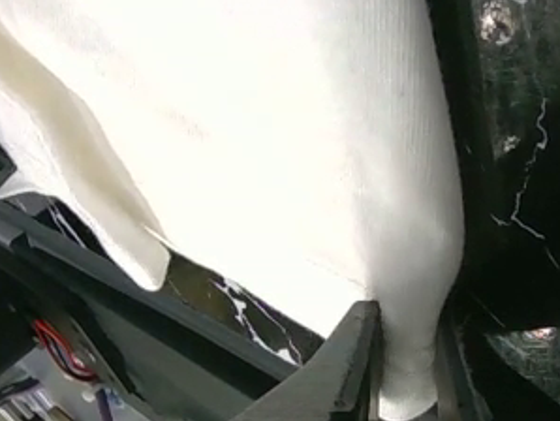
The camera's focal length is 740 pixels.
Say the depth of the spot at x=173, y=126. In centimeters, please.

It's roughly 16.5 cm from the lens.

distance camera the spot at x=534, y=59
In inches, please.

3.6 in or so.

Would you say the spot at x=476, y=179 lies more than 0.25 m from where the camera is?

No

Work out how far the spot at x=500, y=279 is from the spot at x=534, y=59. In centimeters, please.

It comes to 4.7 cm.

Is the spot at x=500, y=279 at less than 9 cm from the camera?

No

